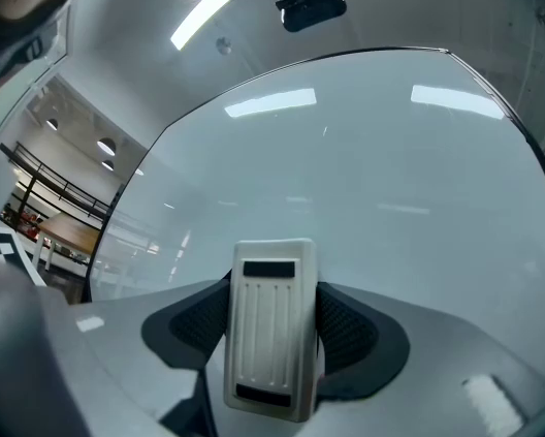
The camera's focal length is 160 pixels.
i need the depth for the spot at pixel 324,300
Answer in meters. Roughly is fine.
0.08

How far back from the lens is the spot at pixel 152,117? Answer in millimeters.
2021

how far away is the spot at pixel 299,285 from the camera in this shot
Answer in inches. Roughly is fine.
3

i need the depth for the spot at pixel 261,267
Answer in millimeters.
89

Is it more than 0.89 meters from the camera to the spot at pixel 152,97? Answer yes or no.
Yes

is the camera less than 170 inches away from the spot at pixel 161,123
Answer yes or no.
Yes

